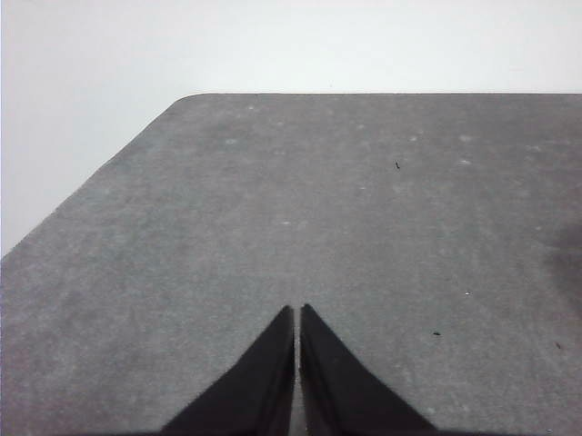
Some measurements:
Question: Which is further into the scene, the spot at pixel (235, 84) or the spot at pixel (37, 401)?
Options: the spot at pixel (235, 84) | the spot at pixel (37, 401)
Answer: the spot at pixel (235, 84)

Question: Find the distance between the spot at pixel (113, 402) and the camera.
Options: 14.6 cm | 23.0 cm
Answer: 23.0 cm

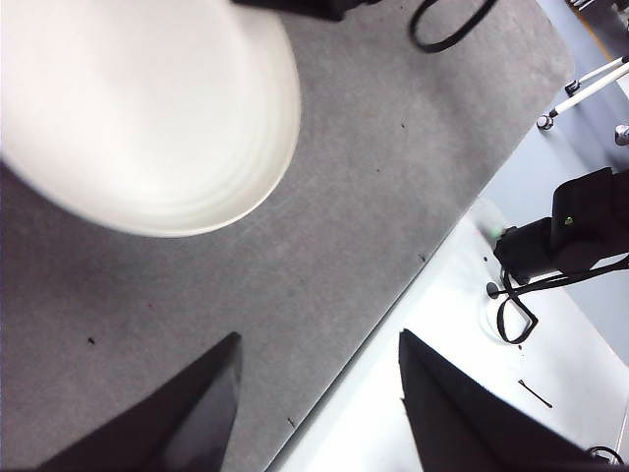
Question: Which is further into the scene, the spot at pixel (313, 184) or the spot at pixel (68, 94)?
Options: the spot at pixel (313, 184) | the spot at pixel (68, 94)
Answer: the spot at pixel (313, 184)

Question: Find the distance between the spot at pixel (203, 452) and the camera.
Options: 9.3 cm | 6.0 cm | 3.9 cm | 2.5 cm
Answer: 9.3 cm

